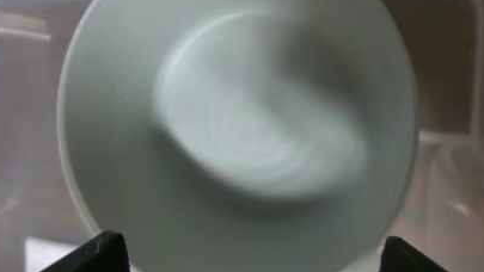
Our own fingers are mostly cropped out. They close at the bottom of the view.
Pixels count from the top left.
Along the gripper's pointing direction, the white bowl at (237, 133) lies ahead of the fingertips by 3.4 inches.
